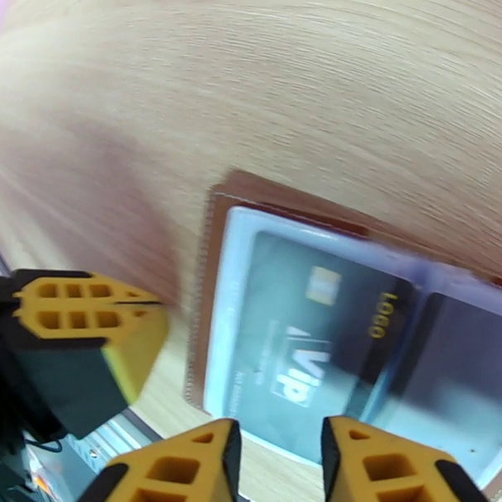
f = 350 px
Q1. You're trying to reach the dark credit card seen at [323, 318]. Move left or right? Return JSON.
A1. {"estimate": "right"}

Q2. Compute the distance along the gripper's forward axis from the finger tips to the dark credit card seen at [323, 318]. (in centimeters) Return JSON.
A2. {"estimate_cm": 3.2}

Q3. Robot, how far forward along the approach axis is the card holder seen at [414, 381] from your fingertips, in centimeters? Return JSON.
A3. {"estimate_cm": 1.5}

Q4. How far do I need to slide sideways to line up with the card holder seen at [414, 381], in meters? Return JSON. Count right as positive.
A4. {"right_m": 0.042}

